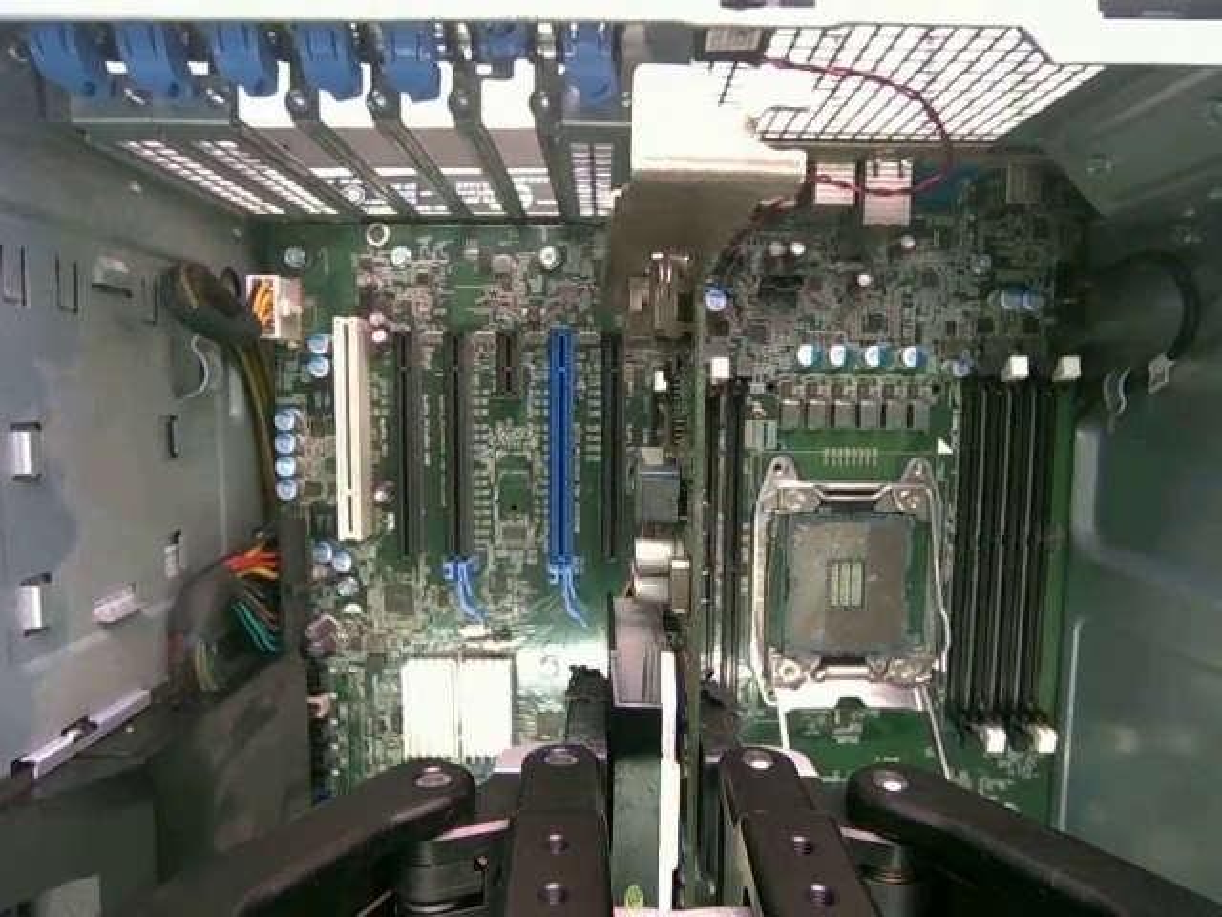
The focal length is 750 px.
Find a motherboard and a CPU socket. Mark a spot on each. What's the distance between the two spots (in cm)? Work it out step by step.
Motherboard: pixel (485, 476), depth ≈ 30.3 cm
CPU socket: pixel (842, 610), depth ≈ 30.6 cm
Gap in the image plane ≈ 15.5 cm
Depth gap = 30.6 - 30.3 = 0.3 cm
Total distance = √(gap in the image plane² + depth gap²) = √(15.5² + 0.3²) = 15.5 cm
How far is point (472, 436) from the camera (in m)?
0.301
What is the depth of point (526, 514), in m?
0.304
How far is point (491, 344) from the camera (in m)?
0.298
